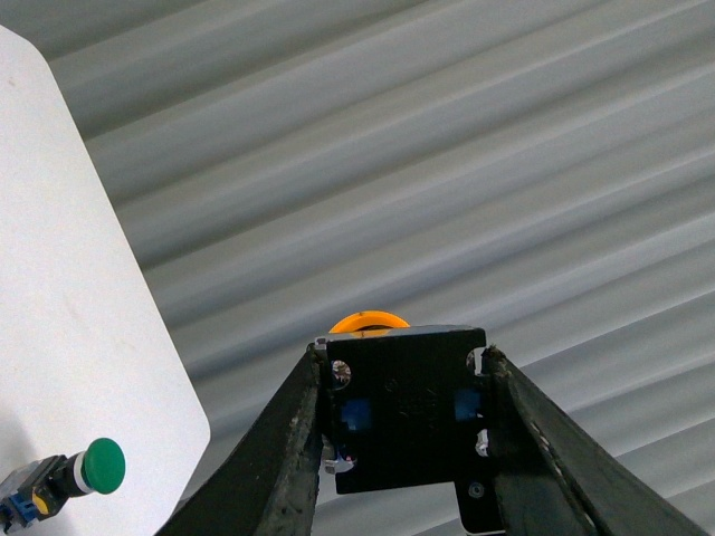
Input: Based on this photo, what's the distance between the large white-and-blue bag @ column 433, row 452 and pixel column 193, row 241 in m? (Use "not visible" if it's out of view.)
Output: not visible
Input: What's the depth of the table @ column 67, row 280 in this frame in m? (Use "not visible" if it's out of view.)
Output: 0.504 meters
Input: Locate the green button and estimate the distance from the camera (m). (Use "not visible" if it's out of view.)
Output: column 87, row 468, 0.308 meters
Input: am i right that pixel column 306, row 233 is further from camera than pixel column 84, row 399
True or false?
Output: true
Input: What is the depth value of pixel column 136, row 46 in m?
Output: 0.799 meters
